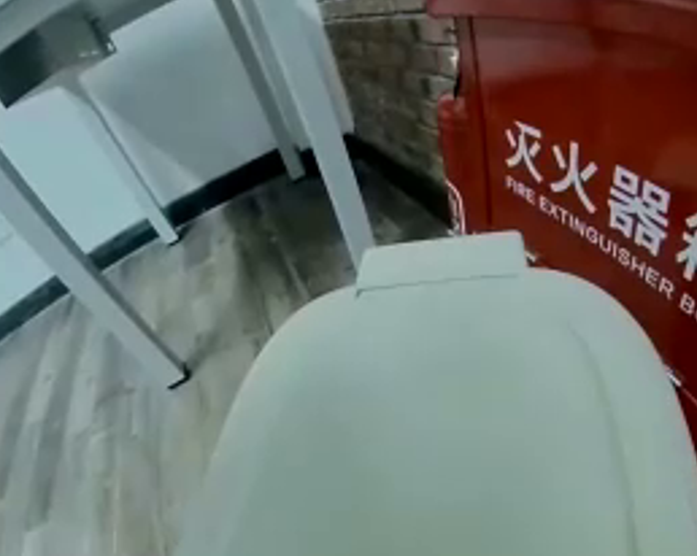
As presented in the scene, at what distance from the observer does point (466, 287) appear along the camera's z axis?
178 millimetres

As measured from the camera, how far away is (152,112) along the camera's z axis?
1.310 metres

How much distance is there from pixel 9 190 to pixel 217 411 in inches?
20.57

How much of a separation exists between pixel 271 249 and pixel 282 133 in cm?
47.2

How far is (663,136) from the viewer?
0.182 metres

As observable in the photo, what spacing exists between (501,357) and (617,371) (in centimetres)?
4.4

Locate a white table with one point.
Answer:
(95, 28)

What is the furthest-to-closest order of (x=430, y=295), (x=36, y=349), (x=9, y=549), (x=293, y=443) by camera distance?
(x=36, y=349) → (x=9, y=549) → (x=430, y=295) → (x=293, y=443)

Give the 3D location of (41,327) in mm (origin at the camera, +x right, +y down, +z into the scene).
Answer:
(-1124, 117, 1309)

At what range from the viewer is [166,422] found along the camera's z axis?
29.81 inches

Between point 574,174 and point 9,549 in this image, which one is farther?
point 9,549

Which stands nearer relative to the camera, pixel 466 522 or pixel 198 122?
pixel 466 522

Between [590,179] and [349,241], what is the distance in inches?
23.58

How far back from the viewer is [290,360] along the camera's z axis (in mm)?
165

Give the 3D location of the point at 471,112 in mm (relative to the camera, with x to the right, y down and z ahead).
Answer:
(106, -150, 362)

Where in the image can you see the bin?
(457, 460)

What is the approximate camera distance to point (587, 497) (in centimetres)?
10.7

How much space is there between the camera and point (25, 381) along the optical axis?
1080 mm

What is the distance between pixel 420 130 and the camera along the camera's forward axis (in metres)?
0.952
